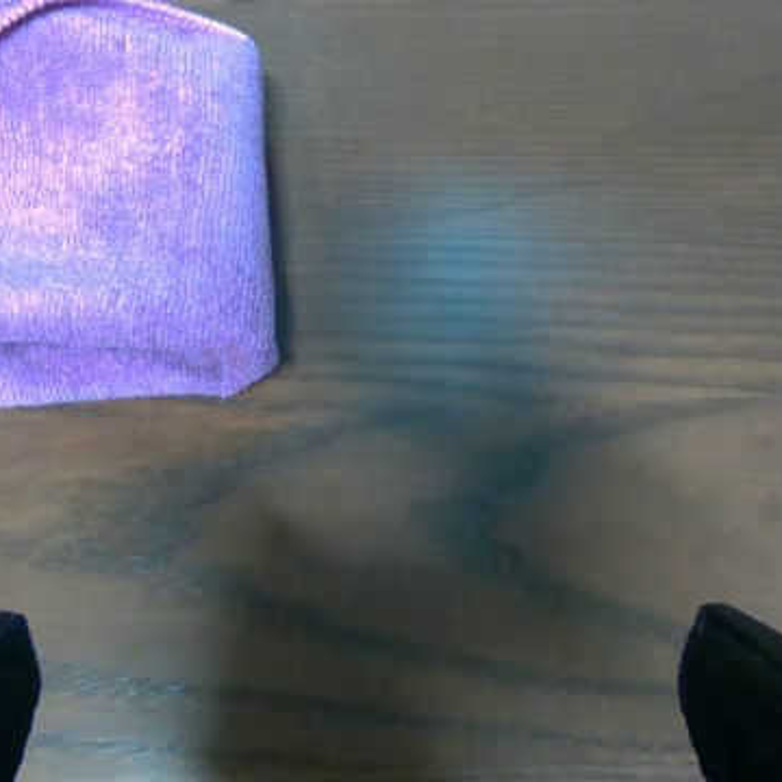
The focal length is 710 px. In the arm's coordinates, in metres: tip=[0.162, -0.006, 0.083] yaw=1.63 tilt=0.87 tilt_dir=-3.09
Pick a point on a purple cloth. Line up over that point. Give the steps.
Purple cloth: at (5, 259)
Spot straight below the gripper: (339, 673)
Gap right in the image: about -0.095 m
Gap up in the image: about 0.105 m
Image right, in the arm's axes = (cos(yaw), sin(yaw)) = (cos(1.63), sin(1.63)) = (-0.059, 0.998)
Image up, in the arm's axes = (-sin(yaw), cos(yaw)) = (-0.998, -0.059)
Move = gap right * image right + gap up * image up = -0.095 * (-0.059, 0.998) + 0.105 * (-0.998, -0.059) = (-0.099, -0.101) m
Goal = tip + move = (0.162, -0.006) + (-0.099, -0.101) = (0.063, -0.107) m
Length of the move = sqrt((-0.099)^2 + (-0.101)^2) = 0.141 m
Lined up already (within 0.02 m)? 0.141 >= 0.02, so no
